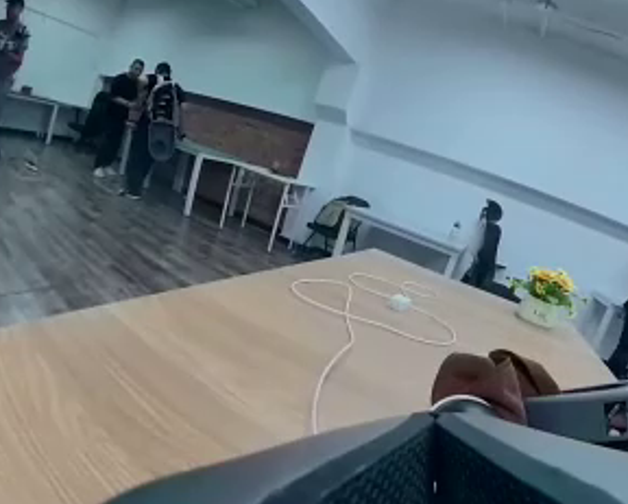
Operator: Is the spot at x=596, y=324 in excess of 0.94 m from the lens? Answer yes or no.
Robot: yes
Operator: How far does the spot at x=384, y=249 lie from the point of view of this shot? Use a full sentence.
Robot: From the lens, the spot at x=384, y=249 is about 3.33 m away.
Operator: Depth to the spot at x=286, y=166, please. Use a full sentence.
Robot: The spot at x=286, y=166 is at a depth of 3.86 m.
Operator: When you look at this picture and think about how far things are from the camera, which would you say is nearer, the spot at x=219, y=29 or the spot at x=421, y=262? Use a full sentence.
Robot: Checking the spot at x=219, y=29 against the spot at x=421, y=262, the one with less depth is the spot at x=421, y=262.
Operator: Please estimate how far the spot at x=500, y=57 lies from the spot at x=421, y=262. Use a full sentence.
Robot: Between the spot at x=500, y=57 and the spot at x=421, y=262, the distance is 2.23 m.
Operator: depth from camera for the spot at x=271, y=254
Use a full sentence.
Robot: The depth of the spot at x=271, y=254 is 3.34 m.
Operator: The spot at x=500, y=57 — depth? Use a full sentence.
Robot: Measured from the camera, the spot at x=500, y=57 is 2.58 m away.
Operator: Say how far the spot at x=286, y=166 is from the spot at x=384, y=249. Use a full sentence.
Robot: The real-world distance between the spot at x=286, y=166 and the spot at x=384, y=249 is approximately 1.50 m.
